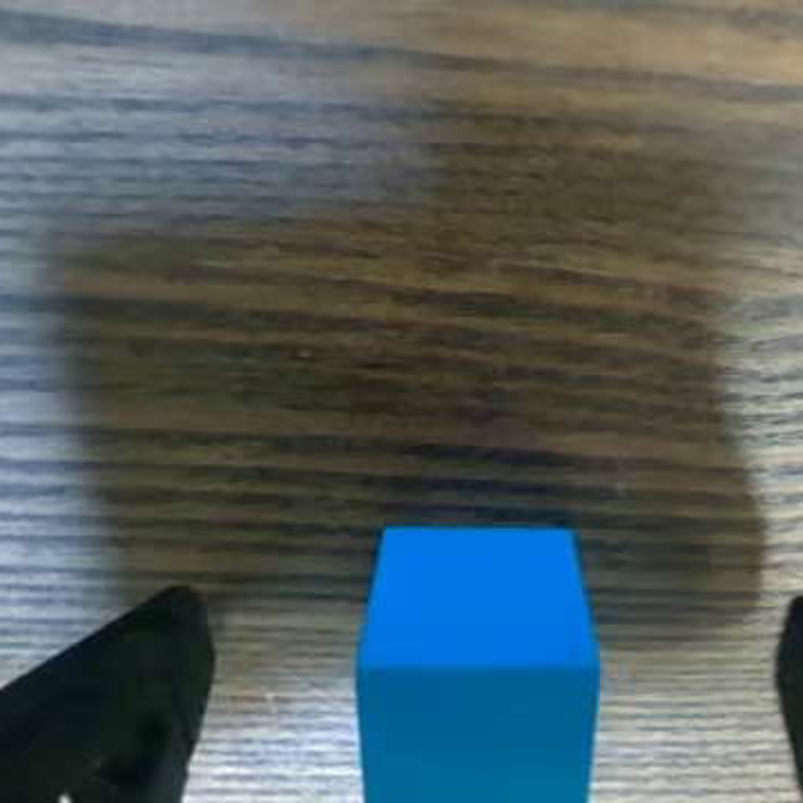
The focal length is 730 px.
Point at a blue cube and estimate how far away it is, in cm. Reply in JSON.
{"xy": [480, 668], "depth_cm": 7.4}
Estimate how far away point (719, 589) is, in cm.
10.4
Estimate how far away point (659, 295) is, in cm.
8.8
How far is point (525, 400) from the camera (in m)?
0.09
